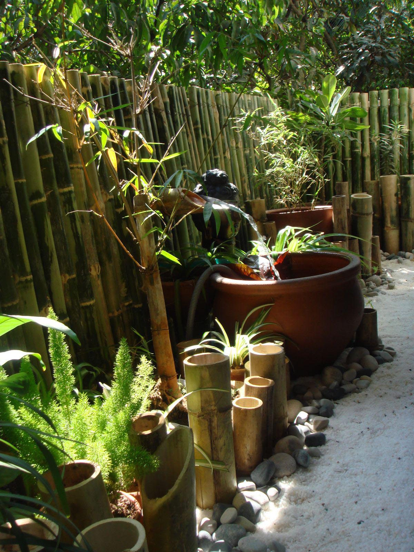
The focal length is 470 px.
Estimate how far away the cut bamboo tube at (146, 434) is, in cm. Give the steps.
Edges: (152, 410), (152, 454)
Actual size ~ 11.0 cm
Size in pixels = 454 - 410 = 44 px
Depth = focal length * actual size / size in pixels = 470 * 11.0 / 44 = 117.5 cm
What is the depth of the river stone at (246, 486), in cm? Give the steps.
Edges: (237, 486), (256, 486)
Actual size ~ 5.9 cm
Size in pixels = 256 - 237 = 19 px
Depth = focal length * actual size / size in pixels = 470 * 5.9 / 19 = 145.9 cm
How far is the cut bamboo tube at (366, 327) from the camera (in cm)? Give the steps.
Edges: (371, 308), (366, 348)
Actual size ~ 20.3 cm
Size in pixels = sqrt((371 - 366)**2 + (348 - 308)**2) = 40 px
Depth = focal length * actual size / size in pixels = 470 * 20.3 / 40 = 238.5 cm
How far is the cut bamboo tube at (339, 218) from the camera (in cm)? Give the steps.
Edges: (339, 195), (341, 246)
Actual size ~ 36.4 cm
Size in pixels = sqrt((341 - 339)**2 + (246 - 195)**2) = 51 px
Depth = focal length * actual size / size in pixels = 470 * 36.4 / 51 = 335.5 cm
